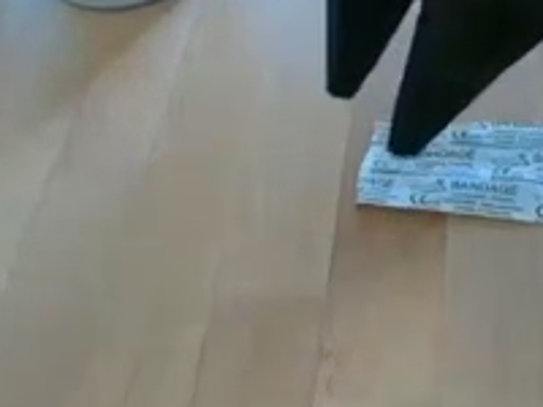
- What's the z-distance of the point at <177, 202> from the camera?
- approx. 0.409 metres
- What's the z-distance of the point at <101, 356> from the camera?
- approx. 0.359 metres
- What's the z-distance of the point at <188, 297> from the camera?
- approx. 0.369 metres
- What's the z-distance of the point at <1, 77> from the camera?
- approx. 0.505 metres
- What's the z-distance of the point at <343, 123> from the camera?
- approx. 0.419 metres
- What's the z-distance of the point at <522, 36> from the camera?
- approx. 0.288 metres
